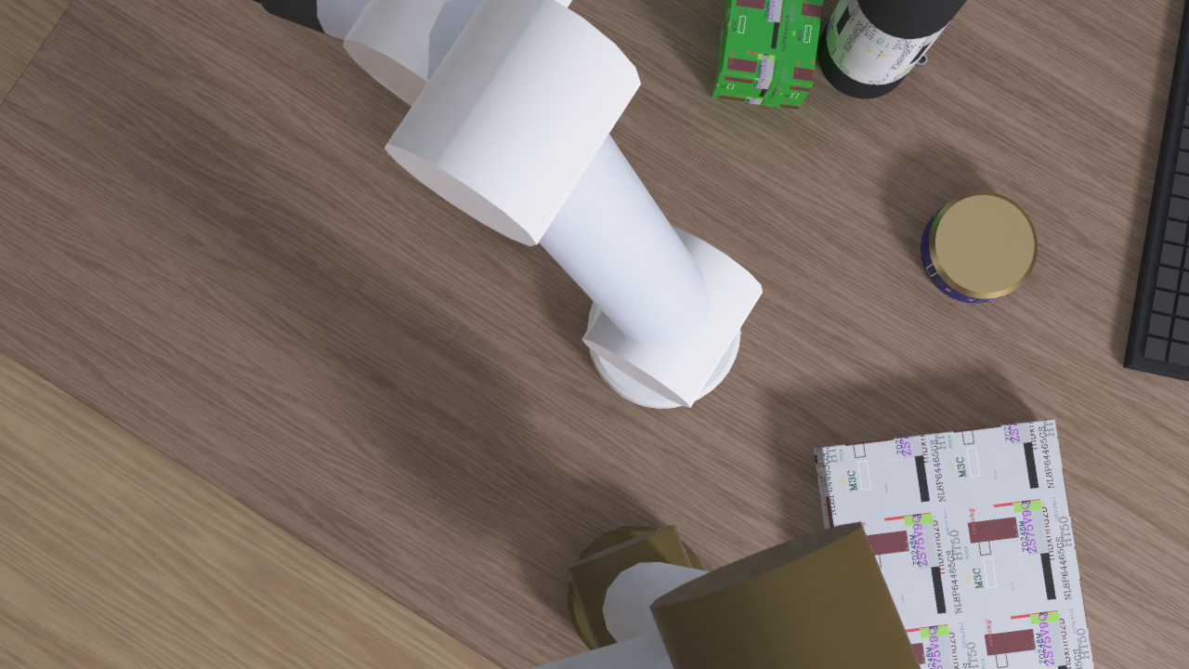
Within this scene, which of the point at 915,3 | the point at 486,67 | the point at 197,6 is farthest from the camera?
the point at 197,6

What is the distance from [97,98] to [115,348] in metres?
0.20

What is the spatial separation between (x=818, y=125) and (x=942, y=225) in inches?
5.09

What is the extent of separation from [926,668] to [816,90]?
1.508 ft

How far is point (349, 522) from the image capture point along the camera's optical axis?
1.08 m

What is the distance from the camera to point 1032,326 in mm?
1107

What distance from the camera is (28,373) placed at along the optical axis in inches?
69.84

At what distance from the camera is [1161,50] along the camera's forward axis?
1134 mm

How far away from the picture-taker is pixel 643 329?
90.7cm

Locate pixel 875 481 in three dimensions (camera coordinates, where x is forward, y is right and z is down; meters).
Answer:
(1.054, 0.213, 0.111)

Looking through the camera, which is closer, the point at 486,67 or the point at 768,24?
the point at 486,67

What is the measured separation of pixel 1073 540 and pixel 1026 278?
0.20m

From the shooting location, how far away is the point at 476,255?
3.630 ft

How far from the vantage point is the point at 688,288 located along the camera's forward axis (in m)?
0.90

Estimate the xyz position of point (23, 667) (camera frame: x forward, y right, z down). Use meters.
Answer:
(1.733, -0.710, 0.414)

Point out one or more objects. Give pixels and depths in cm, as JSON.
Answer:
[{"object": "can", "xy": [979, 247], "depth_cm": 107.8}]

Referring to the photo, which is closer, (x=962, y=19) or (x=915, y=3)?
(x=915, y=3)

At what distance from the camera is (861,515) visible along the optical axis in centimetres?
105.1
